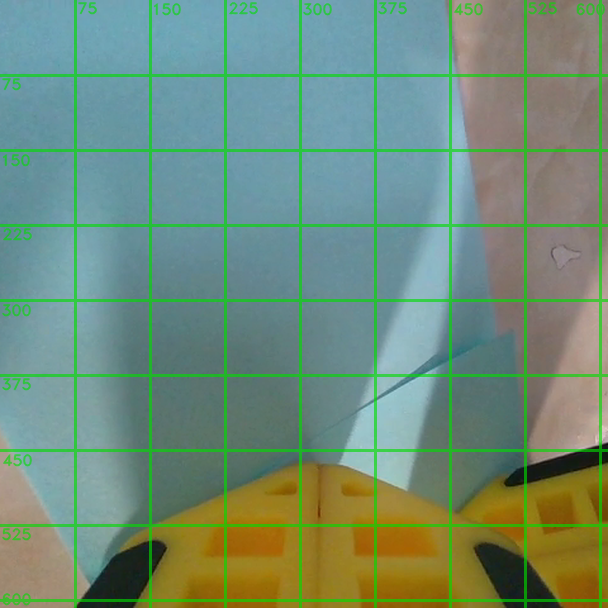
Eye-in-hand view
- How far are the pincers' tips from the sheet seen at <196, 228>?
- 0.053 m
